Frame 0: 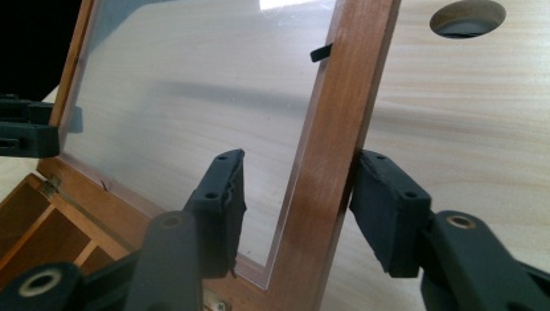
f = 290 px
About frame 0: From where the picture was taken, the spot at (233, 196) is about 7.9cm away.
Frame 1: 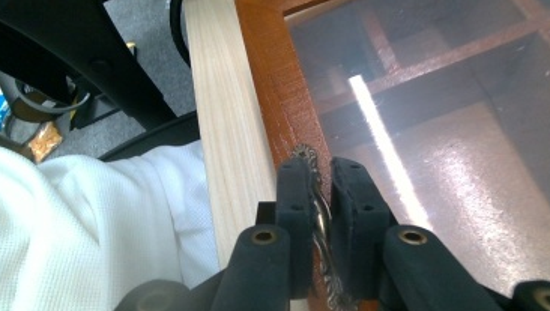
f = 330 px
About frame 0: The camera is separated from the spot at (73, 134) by 22.8cm.
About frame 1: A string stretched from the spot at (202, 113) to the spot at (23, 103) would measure 159.4cm.
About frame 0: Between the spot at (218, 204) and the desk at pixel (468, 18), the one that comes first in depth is the spot at (218, 204).
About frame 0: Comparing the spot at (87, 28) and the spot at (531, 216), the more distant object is the spot at (87, 28).
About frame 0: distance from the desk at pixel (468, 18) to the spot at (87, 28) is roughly 31.6cm
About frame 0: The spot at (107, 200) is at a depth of 18.1cm.
